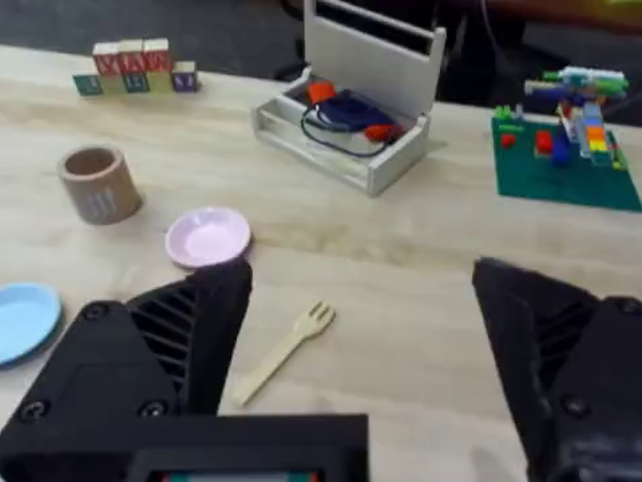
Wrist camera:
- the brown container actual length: 7.8 cm
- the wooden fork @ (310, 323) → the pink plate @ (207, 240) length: 14.0 cm
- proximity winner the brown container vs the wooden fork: The wooden fork
